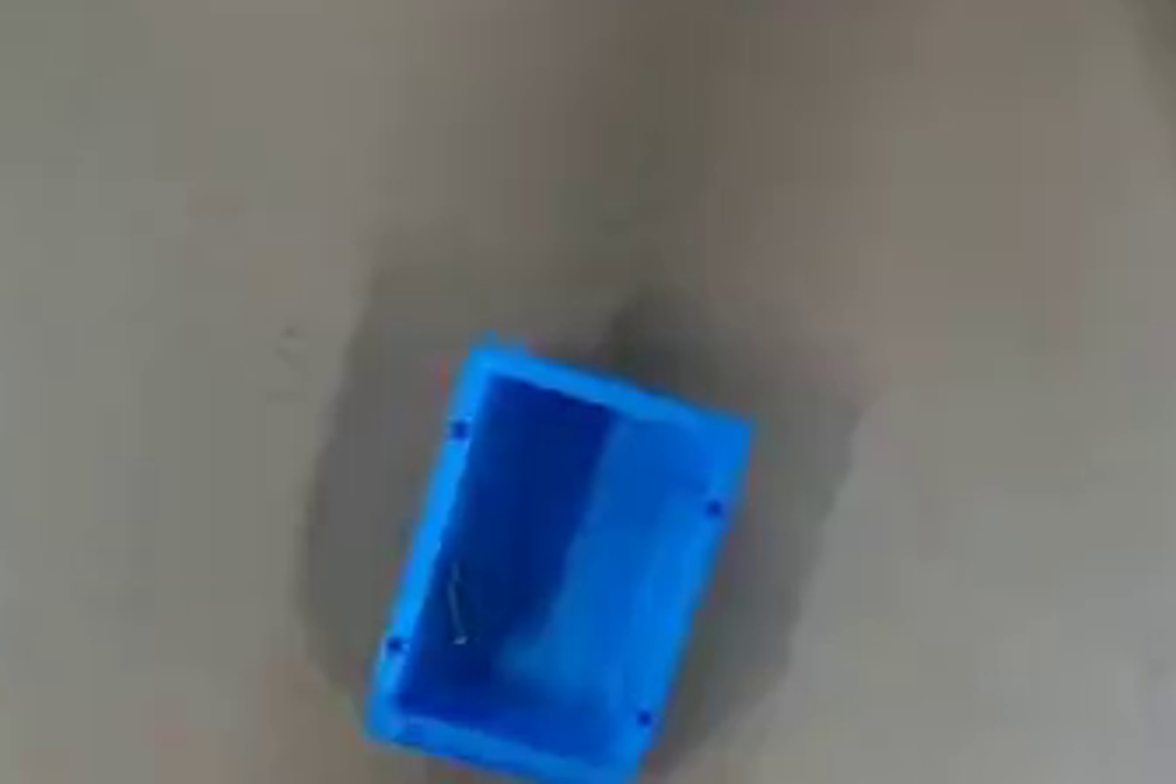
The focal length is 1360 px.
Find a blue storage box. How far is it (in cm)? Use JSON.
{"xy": [586, 491], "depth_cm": 60.2}
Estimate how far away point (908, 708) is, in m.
0.619
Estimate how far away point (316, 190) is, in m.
0.579
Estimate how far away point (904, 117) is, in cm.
57.7
